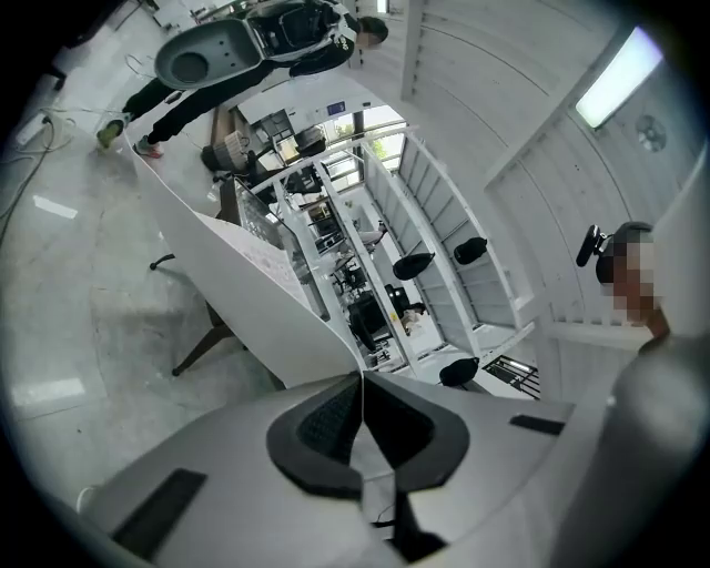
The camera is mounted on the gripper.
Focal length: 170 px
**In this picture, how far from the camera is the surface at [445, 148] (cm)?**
About 160.9 cm

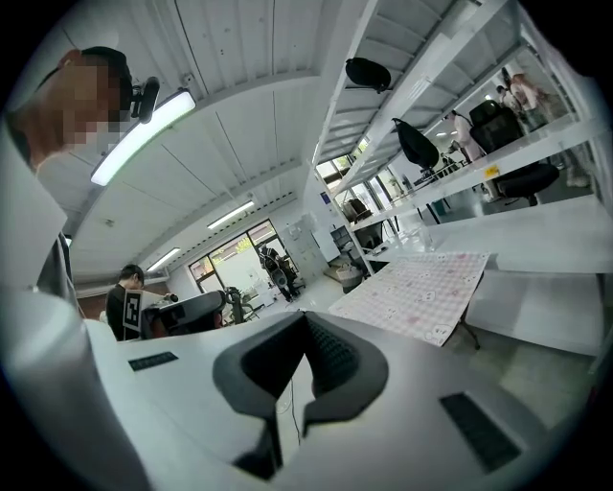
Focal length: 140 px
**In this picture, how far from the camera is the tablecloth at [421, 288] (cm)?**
About 55.9 cm

